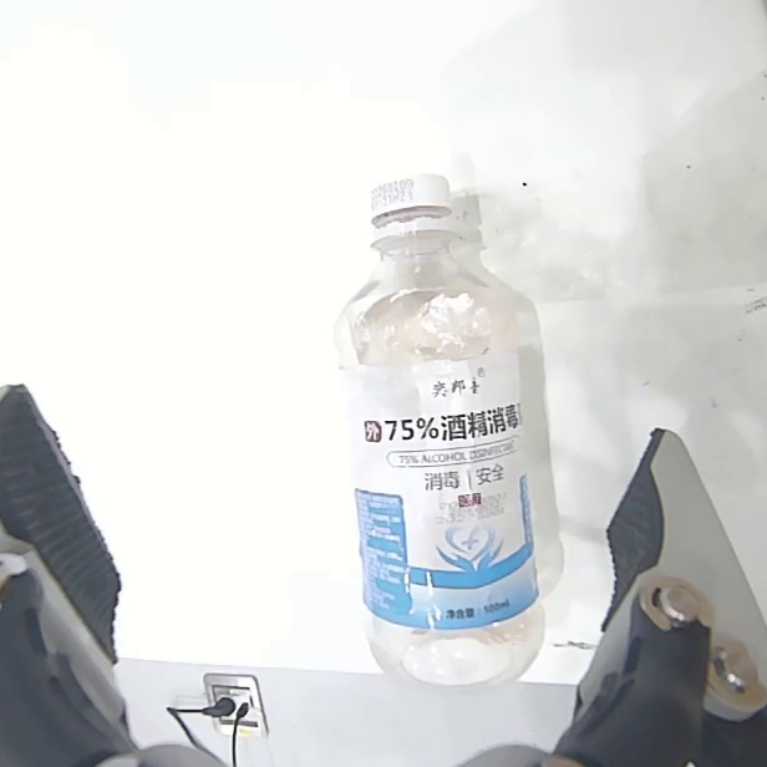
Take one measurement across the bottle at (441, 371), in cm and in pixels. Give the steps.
True span ≈ 17.4 cm
Edge pixels: (422, 174), (473, 685)
Span in pixels = √((473 - 422)² + (685 - 174)²) = 514 px
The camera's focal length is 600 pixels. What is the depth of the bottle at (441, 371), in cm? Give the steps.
Distance = focal length × true span / span in pixels = 600 × 17.4 / 514 = 20.3 cm
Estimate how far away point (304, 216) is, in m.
0.262
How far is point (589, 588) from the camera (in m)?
0.241
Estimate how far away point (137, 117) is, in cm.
28.6
